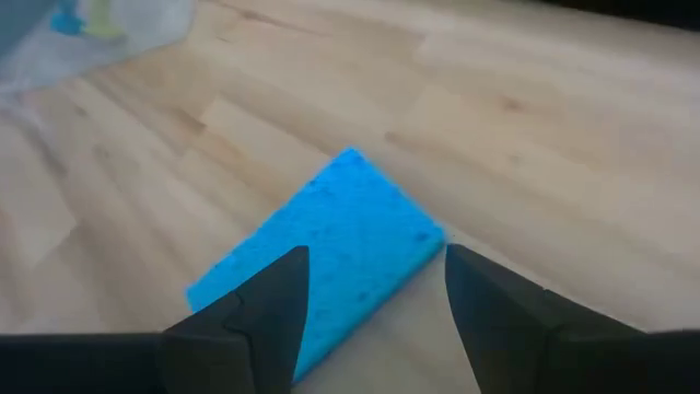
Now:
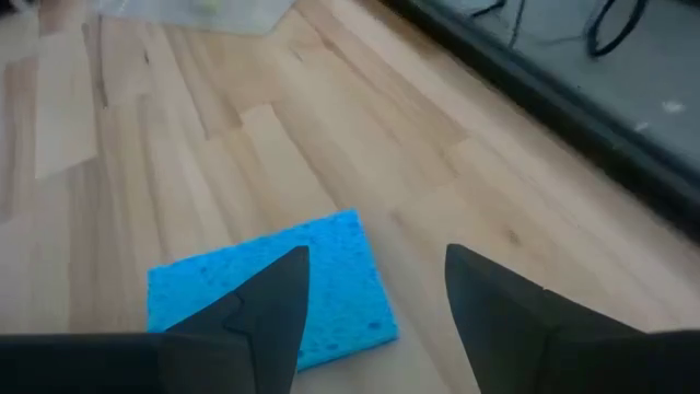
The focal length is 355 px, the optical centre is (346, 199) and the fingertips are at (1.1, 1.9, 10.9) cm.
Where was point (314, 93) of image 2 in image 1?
[258, 65]
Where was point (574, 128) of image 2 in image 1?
out of view
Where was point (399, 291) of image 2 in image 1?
[428, 200]
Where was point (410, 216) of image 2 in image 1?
[405, 131]
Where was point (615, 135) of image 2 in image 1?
out of view
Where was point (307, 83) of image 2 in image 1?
[248, 60]
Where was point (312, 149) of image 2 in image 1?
[282, 115]
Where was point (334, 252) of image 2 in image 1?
[349, 192]
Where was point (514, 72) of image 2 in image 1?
out of view
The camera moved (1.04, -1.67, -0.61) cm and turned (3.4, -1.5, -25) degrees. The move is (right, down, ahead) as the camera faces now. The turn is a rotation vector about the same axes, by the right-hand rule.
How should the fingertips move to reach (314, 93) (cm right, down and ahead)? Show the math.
Same point in image 1: (258, 65)
Lens distortion: small
With the camera's turn undone = (258, 65) rotated by (-3.4, 1.5, 25) degrees = (328, 67)
Shift in y = 67 - 93 = -26 px
Pixels from centre = 67 - 199 = -132 px
Depth = (focal length · move down - pixels from centre · move ahead) / shift = (355 · (-1.67) - (-132) · (-0.61)) / (-26) = (-592.85 - 80.52) / (-26) = -673.37 / (-26) = 25.9 cm
Right of the camera = (x - centre x) · depth / focal length = (314 - 346) · 25.9 / 355 = -2.3 cm
Down from the camera = (y - centre y) · depth / focal length = (93 - 199) · 25.9 / 355 = -7.7 cm
From the fingertips = (right, down, depth) - fingertips = (-2.3, -7.7, 25.9) - (1.1, 1.9, 10.9) = (-3.4, -9.6, 15.0) cm
Between the fingers? no
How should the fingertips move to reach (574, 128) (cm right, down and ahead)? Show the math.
Same point in image 1: out of view, so can't triangulate
Depth by eye ≈ 19.6 cm
Right of the camera = (x - centre x) · depth / focal length = (574 - 346) · 19.6 / 355 = 12.6 cm
Down from the camera = (y - centre y) · depth / focal length = (128 - 199) · 19.6 / 355 = -3.9 cm
From the fingertips = (right, down, depth) - fingertips = (12.6, -3.9, 19.6) - (1.1, 1.9, 10.9) = (11.5, -5.8, 8.7) cm
Between the fingers? no
